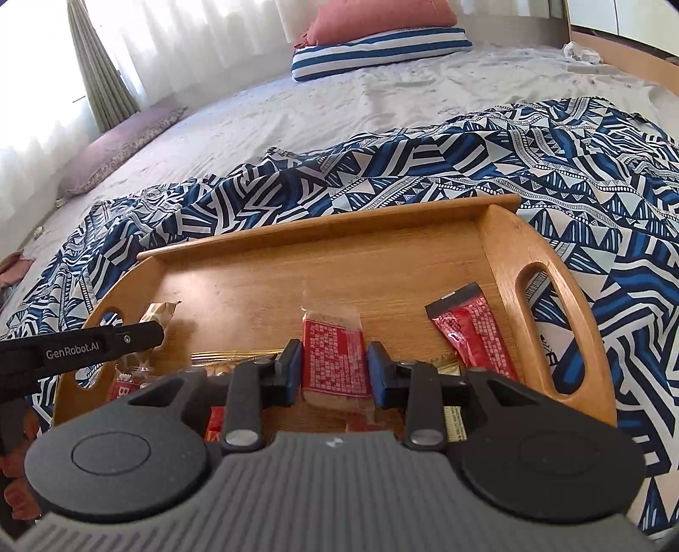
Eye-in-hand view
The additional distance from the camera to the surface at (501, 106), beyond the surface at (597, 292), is 9 in.
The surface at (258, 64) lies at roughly 48 in from the camera.
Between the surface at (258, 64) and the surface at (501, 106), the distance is 49 in.
